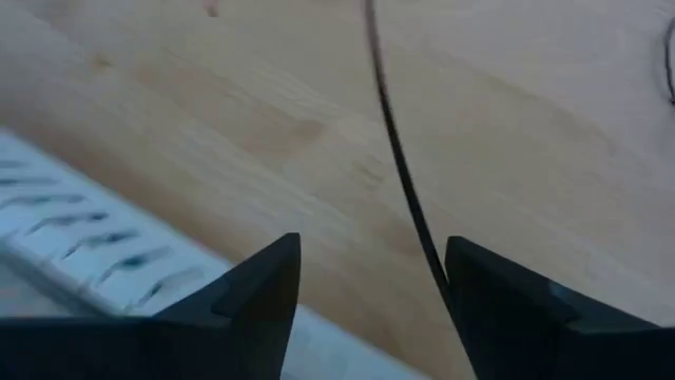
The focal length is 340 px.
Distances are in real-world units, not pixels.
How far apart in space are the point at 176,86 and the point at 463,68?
0.14 m

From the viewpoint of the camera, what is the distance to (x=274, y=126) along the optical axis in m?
0.17

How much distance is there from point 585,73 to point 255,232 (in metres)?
0.16

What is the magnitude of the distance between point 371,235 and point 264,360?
85 mm

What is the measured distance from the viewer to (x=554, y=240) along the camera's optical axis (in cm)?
13.9

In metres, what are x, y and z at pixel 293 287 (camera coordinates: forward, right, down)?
(0.097, -0.013, 0.027)

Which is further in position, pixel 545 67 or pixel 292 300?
pixel 545 67

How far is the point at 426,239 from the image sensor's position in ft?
0.48

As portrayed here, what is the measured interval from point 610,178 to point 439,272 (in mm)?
79

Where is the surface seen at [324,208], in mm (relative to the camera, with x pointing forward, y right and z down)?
(157, -8, 7)

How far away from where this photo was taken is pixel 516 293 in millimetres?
69

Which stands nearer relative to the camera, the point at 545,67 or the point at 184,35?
the point at 545,67

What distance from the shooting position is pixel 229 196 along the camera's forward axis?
16.6cm

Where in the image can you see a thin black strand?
(396, 148)

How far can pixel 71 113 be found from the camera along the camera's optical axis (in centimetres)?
18.9

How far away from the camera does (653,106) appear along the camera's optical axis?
0.14m

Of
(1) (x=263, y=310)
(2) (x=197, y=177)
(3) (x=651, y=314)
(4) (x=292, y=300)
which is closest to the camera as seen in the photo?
(1) (x=263, y=310)

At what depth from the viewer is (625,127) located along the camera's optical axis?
0.14 metres
